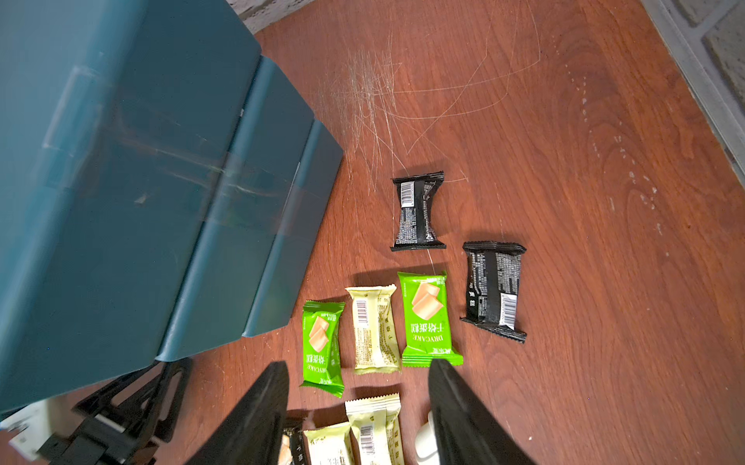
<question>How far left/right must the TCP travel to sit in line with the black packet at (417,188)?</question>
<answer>right: 2.0 inches</answer>
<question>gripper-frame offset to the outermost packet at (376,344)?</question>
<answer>right: 0.4 inches, down: 4.3 inches, forward: 4.3 inches</answer>
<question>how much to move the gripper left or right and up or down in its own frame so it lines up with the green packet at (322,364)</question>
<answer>left: 1.7 inches, down: 5.5 inches</answer>
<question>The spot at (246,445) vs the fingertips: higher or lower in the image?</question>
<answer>lower</answer>
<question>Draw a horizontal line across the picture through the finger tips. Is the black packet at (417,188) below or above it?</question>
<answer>above</answer>
